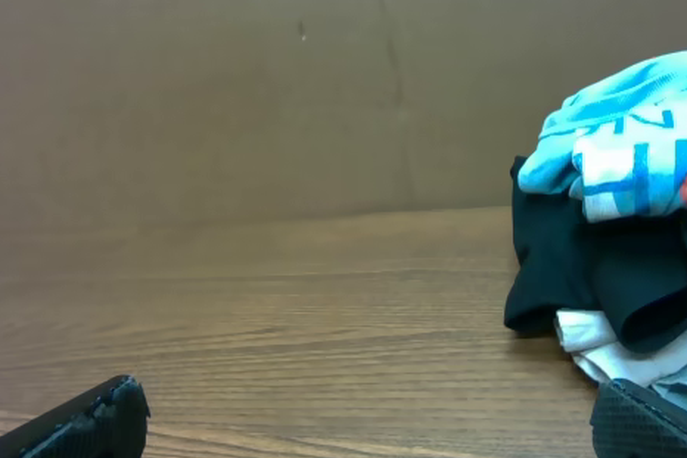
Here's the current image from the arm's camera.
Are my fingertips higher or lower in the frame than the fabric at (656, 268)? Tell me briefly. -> The fingertips are lower in the frame.
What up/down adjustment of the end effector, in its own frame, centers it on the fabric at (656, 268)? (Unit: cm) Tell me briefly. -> Move the gripper 6.6 cm down.
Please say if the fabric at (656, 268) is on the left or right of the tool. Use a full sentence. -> Aligning the TCP with the fabric at (656, 268) requires a shift to the right.
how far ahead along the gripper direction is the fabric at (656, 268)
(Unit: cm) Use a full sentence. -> The fingertips would come level with the fabric at (656, 268) after a forward move of 17.2 cm.
